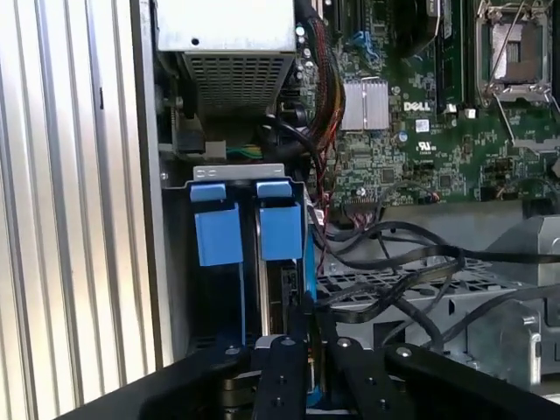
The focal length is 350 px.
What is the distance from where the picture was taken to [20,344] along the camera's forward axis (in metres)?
0.300

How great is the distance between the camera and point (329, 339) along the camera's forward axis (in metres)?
0.117

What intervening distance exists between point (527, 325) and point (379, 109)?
7.80 inches

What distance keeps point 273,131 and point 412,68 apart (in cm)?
15.2

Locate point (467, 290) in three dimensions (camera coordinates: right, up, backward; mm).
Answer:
(143, -57, -260)

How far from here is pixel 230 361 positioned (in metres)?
0.099

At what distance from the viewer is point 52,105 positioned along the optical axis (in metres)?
0.295

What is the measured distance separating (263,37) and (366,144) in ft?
0.592

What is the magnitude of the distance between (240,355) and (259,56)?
130 mm

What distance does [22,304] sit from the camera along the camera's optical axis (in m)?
0.299

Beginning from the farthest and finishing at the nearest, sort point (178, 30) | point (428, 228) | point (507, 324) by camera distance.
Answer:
point (428, 228), point (507, 324), point (178, 30)

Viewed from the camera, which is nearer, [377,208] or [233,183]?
[233,183]

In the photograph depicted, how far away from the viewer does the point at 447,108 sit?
1.005 feet

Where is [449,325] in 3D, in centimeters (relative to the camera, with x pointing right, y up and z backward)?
(12.3, -8.1, -24.9)

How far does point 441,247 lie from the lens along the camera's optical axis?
33.0 centimetres

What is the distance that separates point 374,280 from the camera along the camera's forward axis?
303 millimetres

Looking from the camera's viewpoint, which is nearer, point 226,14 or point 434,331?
point 226,14

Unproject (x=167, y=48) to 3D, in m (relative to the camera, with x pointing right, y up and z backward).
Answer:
(-0.049, 0.073, -0.151)

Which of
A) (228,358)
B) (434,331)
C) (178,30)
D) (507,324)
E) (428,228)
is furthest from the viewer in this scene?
(428,228)

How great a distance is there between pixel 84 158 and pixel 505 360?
352 mm

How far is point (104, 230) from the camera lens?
1.008 ft

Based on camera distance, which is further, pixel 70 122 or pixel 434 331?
pixel 70 122

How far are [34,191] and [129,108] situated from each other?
0.107 metres
